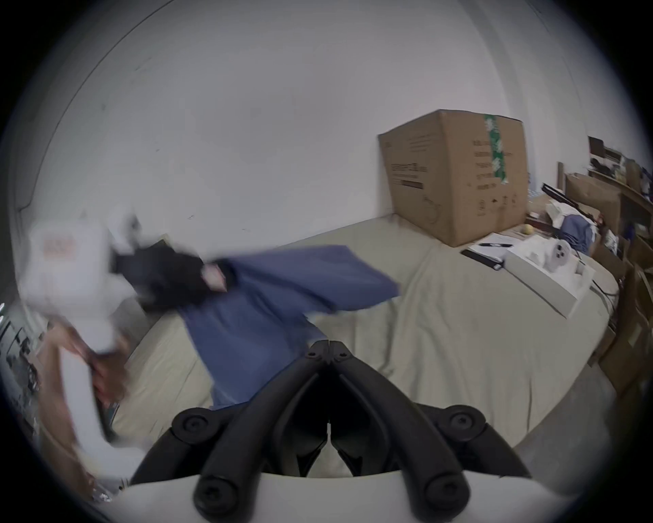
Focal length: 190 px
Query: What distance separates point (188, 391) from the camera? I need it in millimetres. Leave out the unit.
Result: 351
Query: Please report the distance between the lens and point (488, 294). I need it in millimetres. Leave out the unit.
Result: 380
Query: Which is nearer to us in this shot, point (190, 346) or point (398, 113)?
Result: point (190, 346)
